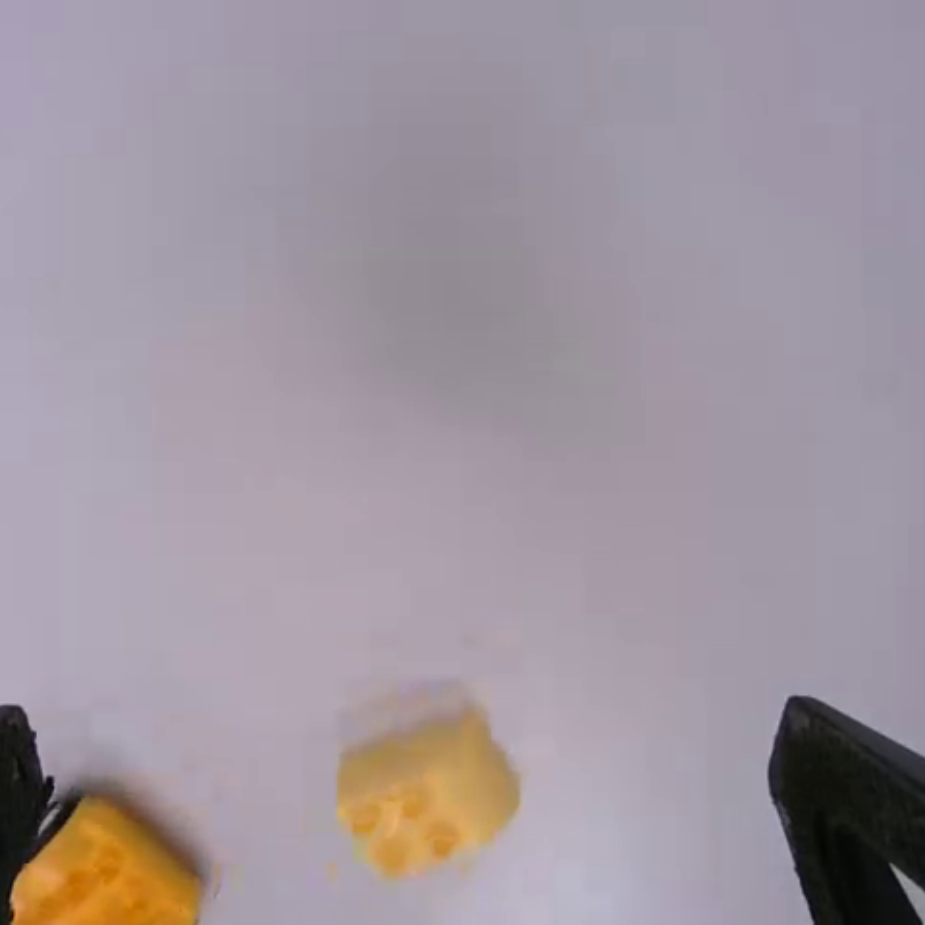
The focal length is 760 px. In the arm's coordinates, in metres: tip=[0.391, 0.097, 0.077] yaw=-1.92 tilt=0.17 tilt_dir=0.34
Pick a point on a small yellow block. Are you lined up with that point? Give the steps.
Small yellow block: pixel (430, 791)
Spot straight below the gripper: (452, 466)
Offset right in the picture ≈ -0.004 m
Offset up in the picture ≈ -0.089 m
Picture right, in the arm's axes = (cos(yaw), sin(yaw)) = (cos(-1.92), sin(-1.92)) = (-0.342, -0.940)
Picture up, in the arm's axes = (-sin(yaw), cos(yaw)) = (0.940, -0.342)
Move = offset right × picture right + offset up × picture up = -0.004 × (-0.342, -0.940) + (-0.089) × (0.940, -0.342) = (-0.082, 0.034) m
Target = tip + move = (0.391, 0.097) + (-0.082, 0.034) = (0.309, 0.131) m
Distance to move = √((-0.082)² + 0.034²) = 0.089 m
Lined up (within 0.02 m)? 0.089 ≥ 0.02, so no
